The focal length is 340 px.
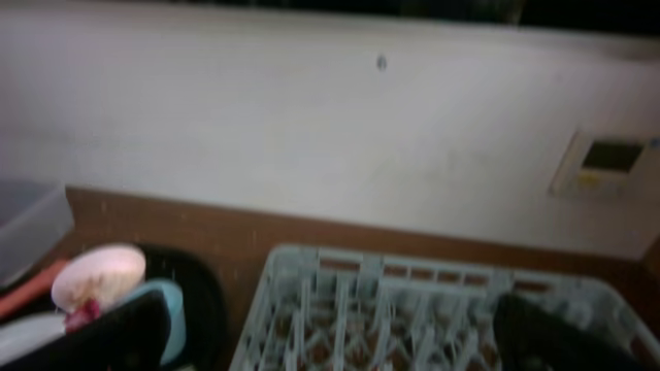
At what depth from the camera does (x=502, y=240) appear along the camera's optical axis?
2.287 feet

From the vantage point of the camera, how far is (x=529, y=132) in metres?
0.578

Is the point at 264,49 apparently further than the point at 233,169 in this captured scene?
No

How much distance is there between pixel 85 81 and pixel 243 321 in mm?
547

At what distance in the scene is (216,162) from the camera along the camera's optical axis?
0.696m

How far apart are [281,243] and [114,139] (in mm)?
416

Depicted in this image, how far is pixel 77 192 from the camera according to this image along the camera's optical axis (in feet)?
2.487

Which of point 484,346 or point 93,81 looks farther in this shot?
point 93,81

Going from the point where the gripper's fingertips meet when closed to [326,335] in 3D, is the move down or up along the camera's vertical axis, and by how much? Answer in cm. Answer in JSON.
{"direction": "down", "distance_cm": 18.0}

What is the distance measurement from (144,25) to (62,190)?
1.130 ft

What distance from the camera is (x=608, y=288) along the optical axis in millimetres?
465

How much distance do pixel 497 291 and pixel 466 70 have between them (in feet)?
1.143

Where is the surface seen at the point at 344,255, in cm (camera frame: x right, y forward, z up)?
(2.6, 49.5, -10.4)

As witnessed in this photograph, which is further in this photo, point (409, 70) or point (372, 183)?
point (372, 183)

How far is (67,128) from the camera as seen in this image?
2.295 ft

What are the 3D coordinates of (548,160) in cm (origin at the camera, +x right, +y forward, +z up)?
(39.9, 60.0, 4.5)

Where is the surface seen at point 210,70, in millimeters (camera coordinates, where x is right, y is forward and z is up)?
(-208, 597, 205)

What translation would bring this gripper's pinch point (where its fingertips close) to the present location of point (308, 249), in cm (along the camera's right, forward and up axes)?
(-2.7, 40.5, -6.2)

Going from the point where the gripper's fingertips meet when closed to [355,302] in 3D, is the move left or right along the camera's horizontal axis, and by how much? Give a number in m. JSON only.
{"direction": "right", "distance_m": 0.044}

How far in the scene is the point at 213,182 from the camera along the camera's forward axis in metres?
0.724

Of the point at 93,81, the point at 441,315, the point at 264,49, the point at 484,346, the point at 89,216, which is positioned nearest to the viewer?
the point at 484,346

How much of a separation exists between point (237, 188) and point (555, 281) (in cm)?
59.1

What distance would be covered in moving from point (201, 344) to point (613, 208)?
29.82 inches

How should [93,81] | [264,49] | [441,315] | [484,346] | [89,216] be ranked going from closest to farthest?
[484,346] < [441,315] < [264,49] < [93,81] < [89,216]

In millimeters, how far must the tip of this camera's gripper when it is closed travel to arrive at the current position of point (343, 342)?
421

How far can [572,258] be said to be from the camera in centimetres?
66.2

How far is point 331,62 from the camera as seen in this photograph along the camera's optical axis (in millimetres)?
563
